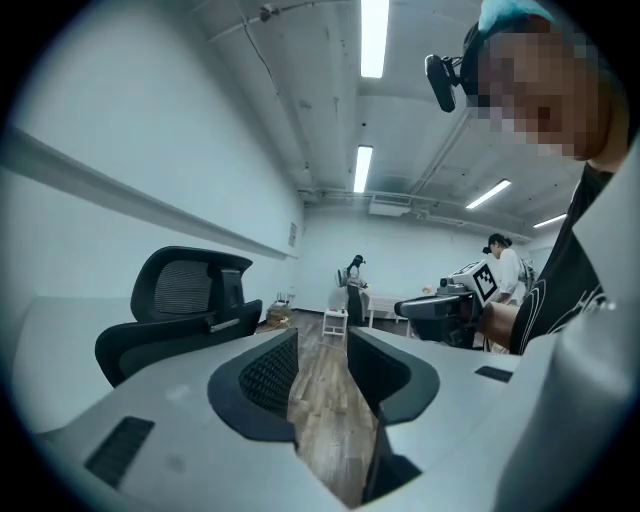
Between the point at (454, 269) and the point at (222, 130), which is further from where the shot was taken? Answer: The point at (454, 269).
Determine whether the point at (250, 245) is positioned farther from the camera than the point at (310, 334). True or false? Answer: False.
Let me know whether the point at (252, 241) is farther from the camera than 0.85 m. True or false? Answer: True.
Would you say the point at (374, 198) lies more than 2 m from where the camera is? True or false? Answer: True.
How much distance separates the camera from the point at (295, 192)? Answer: 3.3 m.
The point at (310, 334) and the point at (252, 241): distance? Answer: 1.9 m.
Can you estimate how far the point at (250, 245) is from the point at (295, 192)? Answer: 1.9 m.
